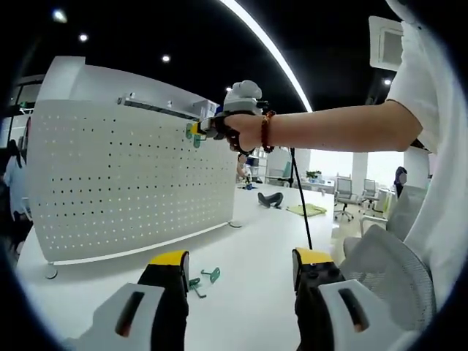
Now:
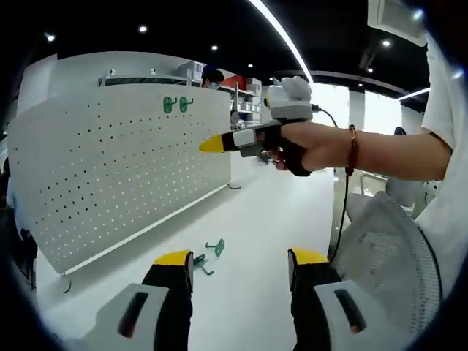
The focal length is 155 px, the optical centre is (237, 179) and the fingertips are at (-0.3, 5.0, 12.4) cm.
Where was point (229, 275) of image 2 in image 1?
[223, 301]
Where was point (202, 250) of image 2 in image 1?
[197, 275]
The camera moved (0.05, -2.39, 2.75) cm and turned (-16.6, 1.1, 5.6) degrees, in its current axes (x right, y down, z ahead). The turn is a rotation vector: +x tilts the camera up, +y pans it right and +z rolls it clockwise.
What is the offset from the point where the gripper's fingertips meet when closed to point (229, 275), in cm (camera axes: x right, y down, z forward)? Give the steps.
Match in image 1: (223, 301)
Lens distortion: too large to triangulate
Estimated depth ≈ 25.3 cm
Right of the camera ≈ -1.6 cm
Down from the camera ≈ 18.3 cm
Offset = (right, down, depth) - fingertips = (-1.6, 18.3, 25.3) - (-0.3, 5.0, 12.4) = (-1.3, 13.3, 12.9) cm
Between the fingers? no
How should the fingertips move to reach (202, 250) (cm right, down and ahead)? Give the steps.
Match in image 1: (197, 275)
Lens distortion: too large to triangulate
Estimated depth ≈ 31.1 cm
Right of the camera ≈ -7.8 cm
Down from the camera ≈ 15.9 cm
Offset = (right, down, depth) - fingertips = (-7.8, 15.9, 31.1) - (-0.3, 5.0, 12.4) = (-7.5, 10.9, 18.7) cm
Between the fingers? no
